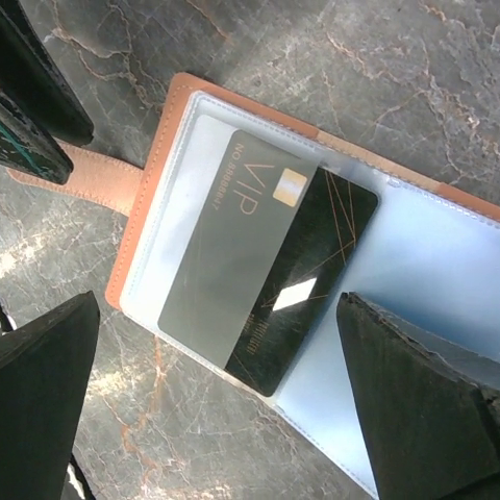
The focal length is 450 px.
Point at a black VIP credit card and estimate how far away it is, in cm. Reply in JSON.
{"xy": [283, 214], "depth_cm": 15.5}
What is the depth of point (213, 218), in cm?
16.7
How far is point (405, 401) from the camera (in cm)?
9.5
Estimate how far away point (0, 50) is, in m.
0.141
